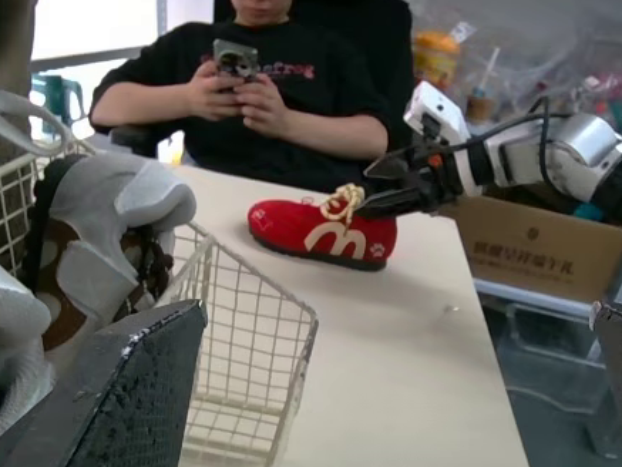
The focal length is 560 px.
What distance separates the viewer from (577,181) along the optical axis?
48.2cm

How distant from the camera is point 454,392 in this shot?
44.0cm

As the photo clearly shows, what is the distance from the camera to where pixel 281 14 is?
4.084 feet

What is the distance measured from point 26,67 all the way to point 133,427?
208 millimetres

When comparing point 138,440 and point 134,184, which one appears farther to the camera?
point 134,184

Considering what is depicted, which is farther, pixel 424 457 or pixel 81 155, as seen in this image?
pixel 424 457

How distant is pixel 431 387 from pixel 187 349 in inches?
15.11

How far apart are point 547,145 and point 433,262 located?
21.5cm

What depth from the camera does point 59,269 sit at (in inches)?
9.05

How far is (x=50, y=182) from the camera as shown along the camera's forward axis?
0.819 feet

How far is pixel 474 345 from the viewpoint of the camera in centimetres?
51.1

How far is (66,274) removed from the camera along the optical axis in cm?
23.0

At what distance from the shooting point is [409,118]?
575 millimetres

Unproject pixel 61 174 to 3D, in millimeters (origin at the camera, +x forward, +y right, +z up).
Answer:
(250, -107, 25)

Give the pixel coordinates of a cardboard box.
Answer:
(545, 249)

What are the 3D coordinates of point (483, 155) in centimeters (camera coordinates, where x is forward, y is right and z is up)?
(53.4, 16.5, 7.4)

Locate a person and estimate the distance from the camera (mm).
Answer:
(268, 91), 1033 mm

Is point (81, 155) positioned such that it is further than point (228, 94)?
No

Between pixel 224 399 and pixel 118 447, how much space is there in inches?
12.48
